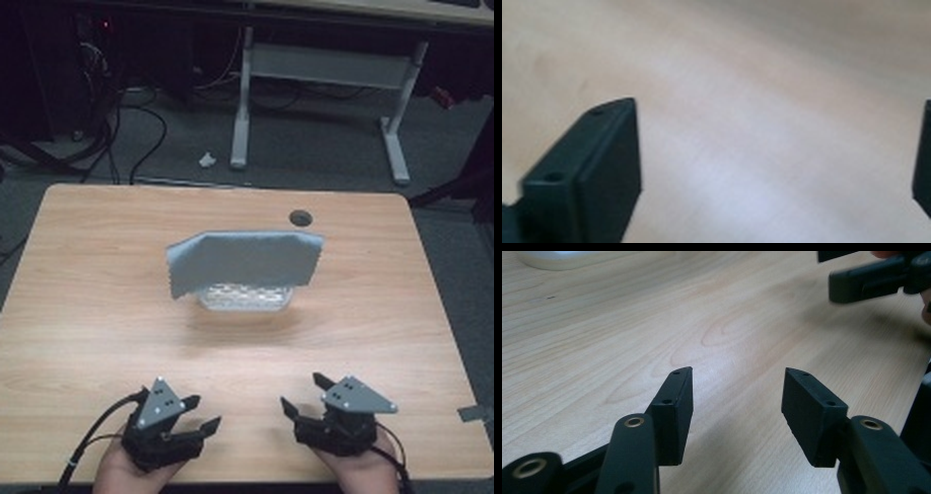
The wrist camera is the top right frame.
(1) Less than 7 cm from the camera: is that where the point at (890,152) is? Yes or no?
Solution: No
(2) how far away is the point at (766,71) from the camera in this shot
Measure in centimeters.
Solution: 19 cm
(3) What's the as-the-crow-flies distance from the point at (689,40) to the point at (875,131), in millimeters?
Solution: 91 mm
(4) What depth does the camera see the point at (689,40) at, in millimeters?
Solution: 205 mm
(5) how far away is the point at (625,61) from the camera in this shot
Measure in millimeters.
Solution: 197 mm
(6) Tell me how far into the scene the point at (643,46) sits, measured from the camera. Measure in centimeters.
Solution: 20 cm
